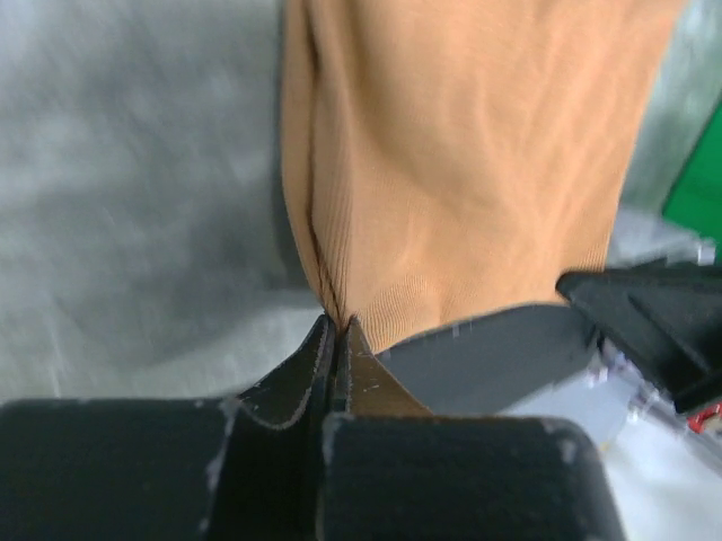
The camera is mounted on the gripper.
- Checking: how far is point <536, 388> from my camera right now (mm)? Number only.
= 401
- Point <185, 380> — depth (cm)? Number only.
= 16.3
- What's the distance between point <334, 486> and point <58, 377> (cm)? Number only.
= 13.8
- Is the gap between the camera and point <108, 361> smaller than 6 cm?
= Nope.
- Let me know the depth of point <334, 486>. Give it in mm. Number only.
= 30
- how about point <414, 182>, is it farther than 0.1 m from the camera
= Yep.
